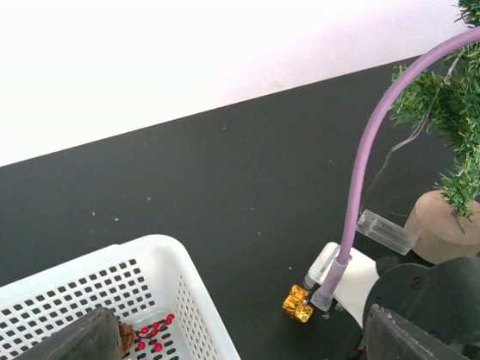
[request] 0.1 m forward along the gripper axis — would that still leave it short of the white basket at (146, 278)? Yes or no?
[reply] yes
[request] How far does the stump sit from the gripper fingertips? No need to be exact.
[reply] 0.41 m
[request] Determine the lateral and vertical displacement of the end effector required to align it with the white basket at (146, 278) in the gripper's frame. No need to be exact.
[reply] 0.11 m left / 0.16 m down
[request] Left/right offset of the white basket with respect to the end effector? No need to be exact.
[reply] 0.11 m left
